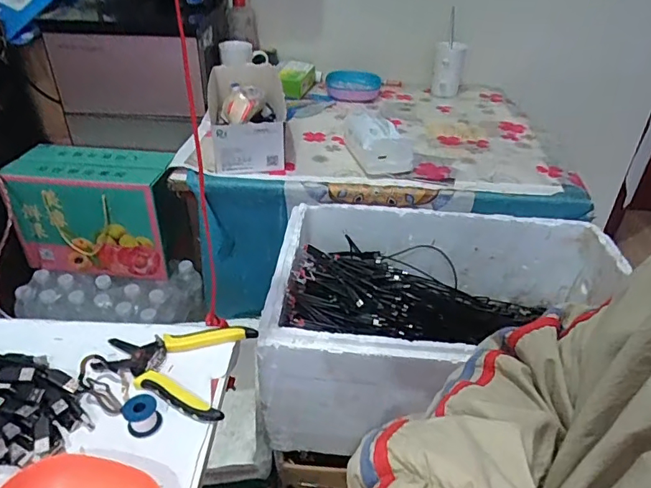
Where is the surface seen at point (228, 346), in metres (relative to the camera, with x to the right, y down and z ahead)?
(-0.107, 0.113, 0.541)

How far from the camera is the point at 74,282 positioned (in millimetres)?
1070

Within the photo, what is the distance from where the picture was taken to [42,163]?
986mm

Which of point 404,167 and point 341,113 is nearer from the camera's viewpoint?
point 404,167

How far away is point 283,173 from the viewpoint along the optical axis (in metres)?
0.855

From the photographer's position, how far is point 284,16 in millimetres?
1205

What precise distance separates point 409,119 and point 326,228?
15.08 inches

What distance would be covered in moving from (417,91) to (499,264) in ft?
2.038

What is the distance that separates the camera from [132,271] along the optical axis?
41.83 inches

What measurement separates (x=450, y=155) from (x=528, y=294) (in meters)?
0.292

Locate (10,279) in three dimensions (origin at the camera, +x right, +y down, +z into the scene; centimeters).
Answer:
(-68.7, 7.8, 106.8)

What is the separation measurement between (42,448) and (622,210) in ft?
5.787

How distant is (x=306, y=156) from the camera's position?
2.994 ft

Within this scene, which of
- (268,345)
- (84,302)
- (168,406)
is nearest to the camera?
(168,406)

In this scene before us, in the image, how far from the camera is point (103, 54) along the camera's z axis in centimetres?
93.6

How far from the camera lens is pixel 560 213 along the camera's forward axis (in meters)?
0.821

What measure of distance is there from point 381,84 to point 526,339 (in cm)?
98.2

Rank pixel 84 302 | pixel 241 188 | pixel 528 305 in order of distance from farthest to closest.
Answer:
1. pixel 84 302
2. pixel 528 305
3. pixel 241 188

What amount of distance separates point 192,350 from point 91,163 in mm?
647

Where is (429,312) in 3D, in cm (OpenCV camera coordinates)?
(14.1, 9.2, 66.2)

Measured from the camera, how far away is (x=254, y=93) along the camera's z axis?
3.001ft

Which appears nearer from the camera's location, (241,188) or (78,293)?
(241,188)

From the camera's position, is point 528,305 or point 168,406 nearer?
point 168,406
